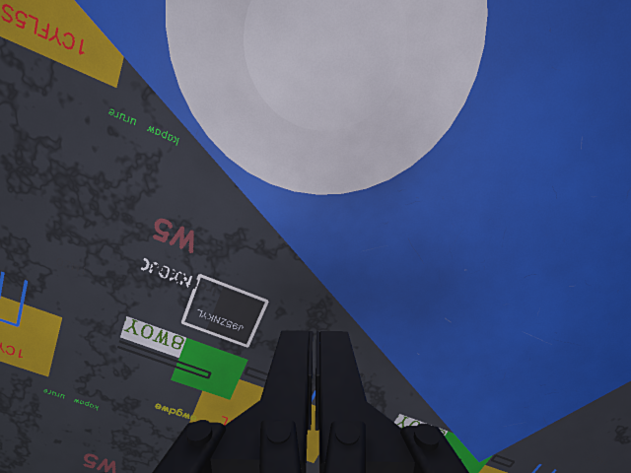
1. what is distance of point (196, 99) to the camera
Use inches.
6.6 inches
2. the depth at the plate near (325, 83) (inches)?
7.1 inches
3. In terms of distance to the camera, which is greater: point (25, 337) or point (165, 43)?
point (25, 337)
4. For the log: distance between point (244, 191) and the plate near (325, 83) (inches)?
3.1 inches
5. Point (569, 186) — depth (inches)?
7.9 inches
